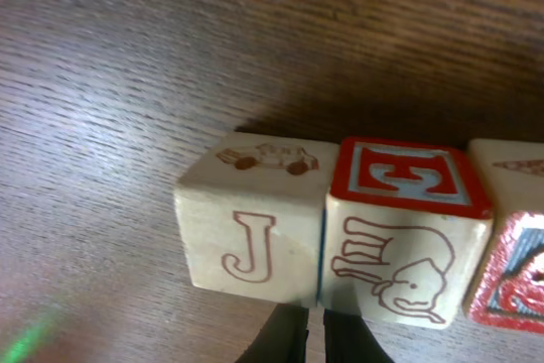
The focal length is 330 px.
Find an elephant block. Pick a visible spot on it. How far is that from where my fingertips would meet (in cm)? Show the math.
Where the fingertips would meet: pixel (313, 300), depth ≈ 9.5 cm
Elephant block: pixel (410, 207), depth ≈ 5.7 cm
Forward = object depth − fingertip depth = 5.7 − 9.5 = -3.8 cm
Right of the fingertips ≈ 1.7 cm
Down from the fingertips ≈ -3.0 cm
Distance = √(forward² + right² + down²) = √((-3.8)² + 1.7² + (-3.0)²) = 5.1 cm
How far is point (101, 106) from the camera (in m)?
0.09
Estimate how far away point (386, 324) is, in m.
0.12
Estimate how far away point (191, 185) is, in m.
0.06
